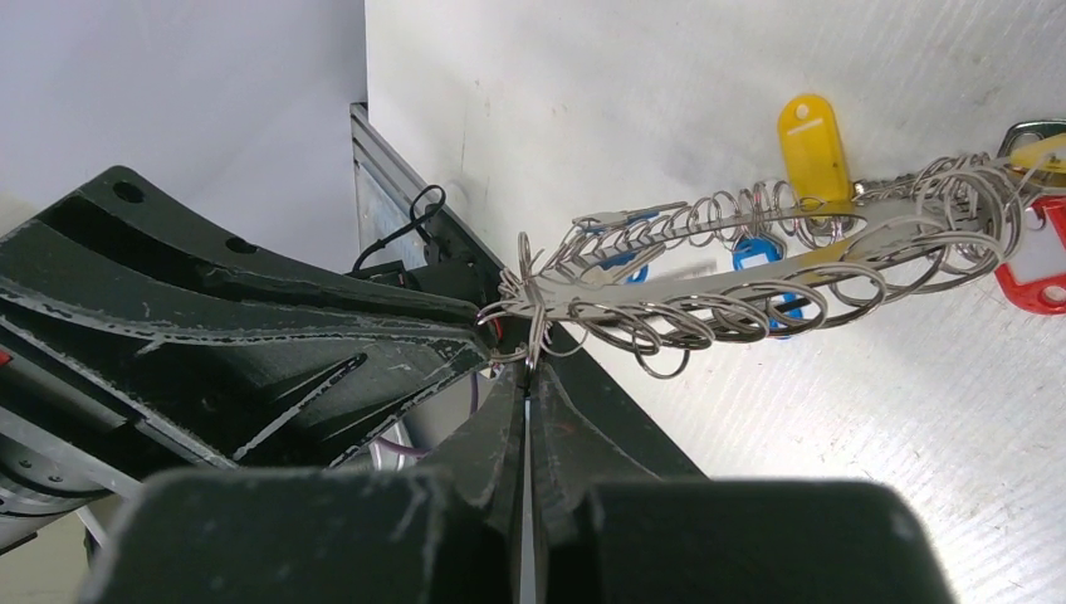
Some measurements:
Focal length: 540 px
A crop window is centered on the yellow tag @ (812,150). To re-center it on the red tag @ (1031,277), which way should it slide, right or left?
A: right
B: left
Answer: A
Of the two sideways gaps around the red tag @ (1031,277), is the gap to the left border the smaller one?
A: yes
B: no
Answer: B
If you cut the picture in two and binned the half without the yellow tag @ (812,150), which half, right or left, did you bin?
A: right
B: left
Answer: B
